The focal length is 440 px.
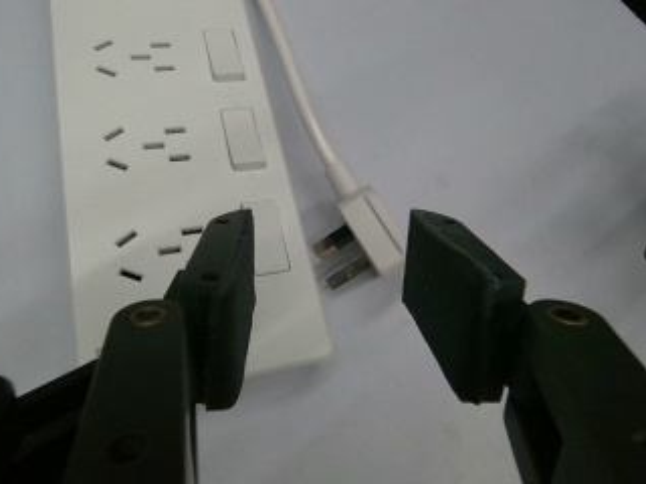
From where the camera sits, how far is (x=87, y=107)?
0.17 m

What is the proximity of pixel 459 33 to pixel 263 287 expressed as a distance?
21.4 cm

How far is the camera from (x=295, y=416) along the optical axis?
16.7 cm

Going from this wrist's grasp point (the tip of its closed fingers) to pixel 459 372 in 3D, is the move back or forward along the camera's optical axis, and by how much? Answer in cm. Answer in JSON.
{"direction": "back", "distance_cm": 2.6}

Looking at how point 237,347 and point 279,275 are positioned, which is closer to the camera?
point 237,347

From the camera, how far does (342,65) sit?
23.6 centimetres

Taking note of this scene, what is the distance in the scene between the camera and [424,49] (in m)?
0.26

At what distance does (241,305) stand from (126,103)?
127 millimetres

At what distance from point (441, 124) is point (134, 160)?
161 mm

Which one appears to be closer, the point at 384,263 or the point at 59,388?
the point at 59,388

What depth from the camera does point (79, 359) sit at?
0.446 ft

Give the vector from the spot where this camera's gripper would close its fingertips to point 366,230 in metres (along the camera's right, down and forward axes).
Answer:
(0.012, -0.011, 0.058)

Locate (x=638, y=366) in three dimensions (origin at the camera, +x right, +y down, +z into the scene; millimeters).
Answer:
(46, 18, 65)

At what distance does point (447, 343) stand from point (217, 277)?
4.9 centimetres

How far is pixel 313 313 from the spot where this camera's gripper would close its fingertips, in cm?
5.1

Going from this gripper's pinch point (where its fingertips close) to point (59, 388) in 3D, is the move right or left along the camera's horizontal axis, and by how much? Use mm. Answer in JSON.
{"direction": "left", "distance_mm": 46}

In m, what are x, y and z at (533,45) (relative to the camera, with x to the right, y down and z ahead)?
(0.137, -0.128, 0.291)

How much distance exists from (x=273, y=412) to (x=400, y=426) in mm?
53

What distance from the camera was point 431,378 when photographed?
0.19 m

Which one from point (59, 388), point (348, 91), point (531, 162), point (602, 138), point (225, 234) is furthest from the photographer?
point (602, 138)

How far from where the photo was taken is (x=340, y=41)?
0.24 metres

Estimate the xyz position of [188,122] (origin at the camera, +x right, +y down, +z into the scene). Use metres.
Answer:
(-0.055, -0.049, 0.176)

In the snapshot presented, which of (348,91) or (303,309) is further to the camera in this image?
(348,91)

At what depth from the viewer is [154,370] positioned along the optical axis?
0.199 feet

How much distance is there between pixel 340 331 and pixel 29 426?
133 millimetres

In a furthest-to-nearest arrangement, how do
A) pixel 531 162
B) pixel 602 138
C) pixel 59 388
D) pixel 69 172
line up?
pixel 602 138 → pixel 531 162 → pixel 69 172 → pixel 59 388

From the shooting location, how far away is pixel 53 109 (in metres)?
0.19
